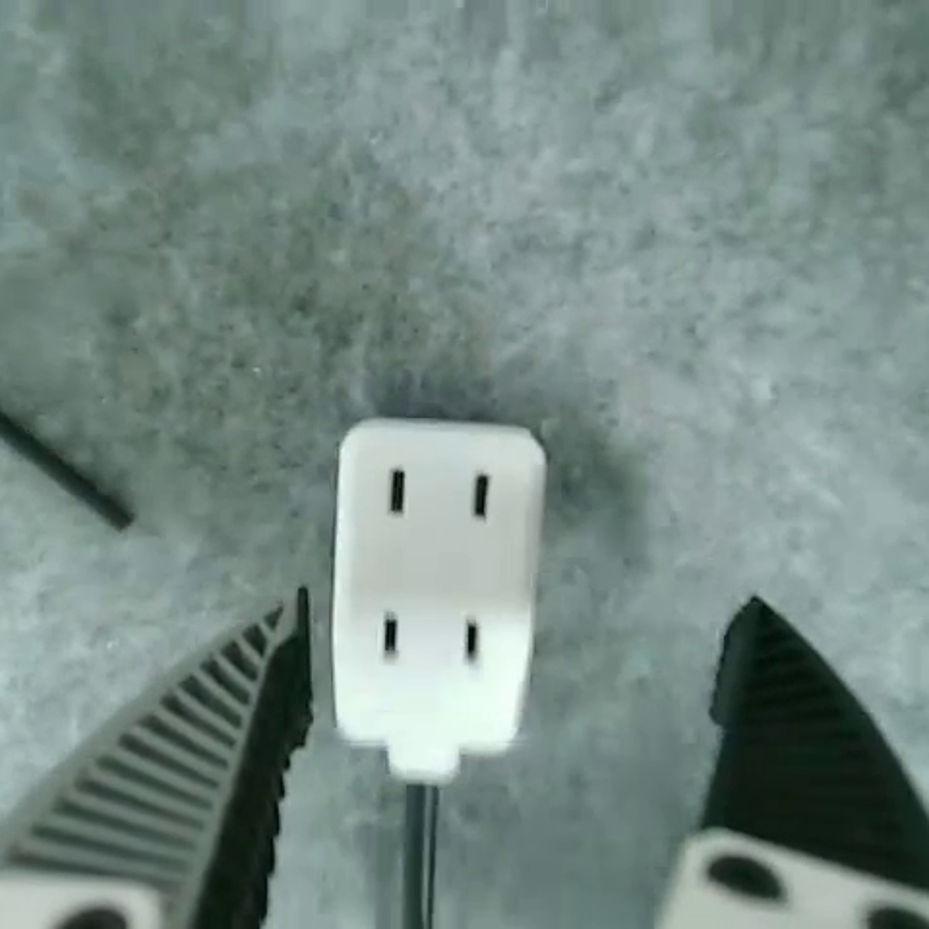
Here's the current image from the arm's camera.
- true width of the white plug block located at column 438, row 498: 3.0 centimetres
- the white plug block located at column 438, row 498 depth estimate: 12.4 centimetres
